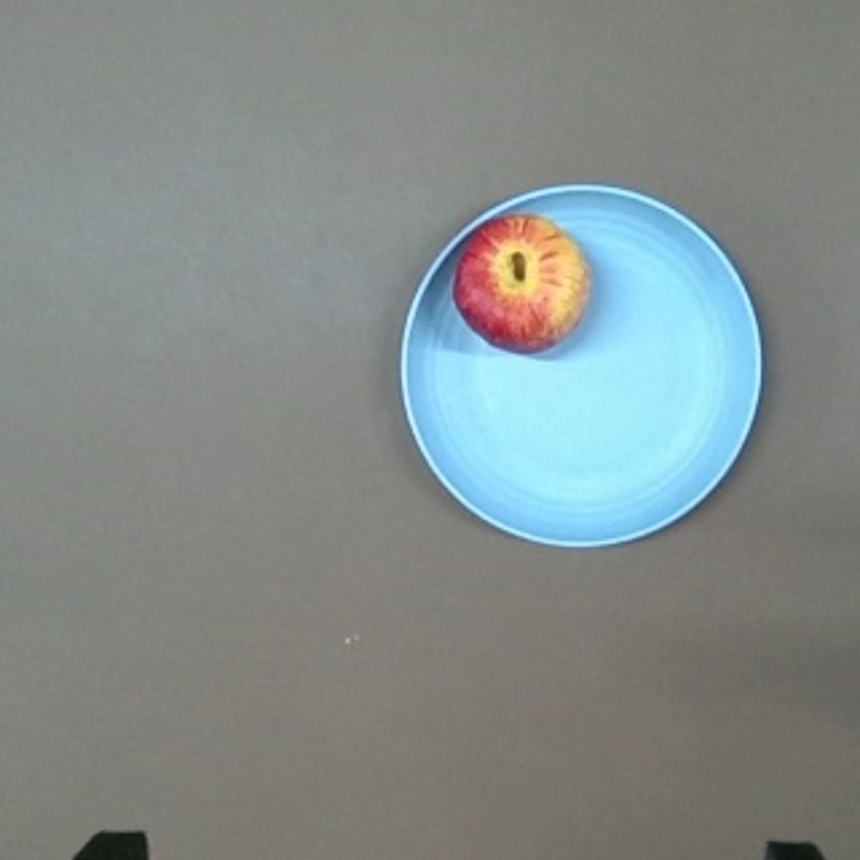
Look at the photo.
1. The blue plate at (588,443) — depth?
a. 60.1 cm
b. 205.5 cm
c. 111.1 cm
a. 60.1 cm
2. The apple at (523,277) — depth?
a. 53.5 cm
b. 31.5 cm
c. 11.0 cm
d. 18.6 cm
a. 53.5 cm
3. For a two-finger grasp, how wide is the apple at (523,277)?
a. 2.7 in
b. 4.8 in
a. 2.7 in
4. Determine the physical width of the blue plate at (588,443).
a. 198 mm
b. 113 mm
a. 198 mm
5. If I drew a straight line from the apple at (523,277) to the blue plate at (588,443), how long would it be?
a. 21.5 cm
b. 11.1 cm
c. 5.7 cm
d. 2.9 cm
b. 11.1 cm
